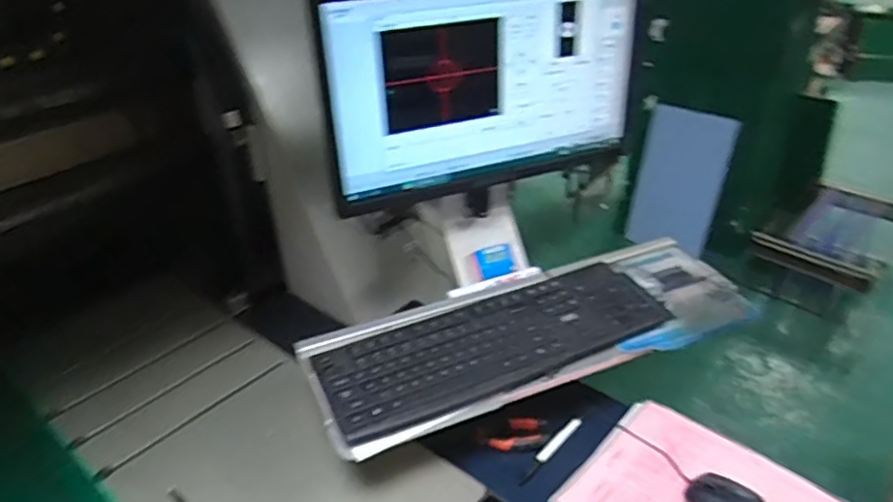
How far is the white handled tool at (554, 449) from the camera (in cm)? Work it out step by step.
Opposite edges: (581, 418), (520, 483)
Actual size across the view ≈ 11.2 cm
Apparent size = sqrt((581 - 520)^2 + (483 - 418)^2) = 89 px
Focal length ≈ 640 px
Distance from the camera = focal length * actual size / apparent size = 640 * 11.2 / 89 = 80.5 cm
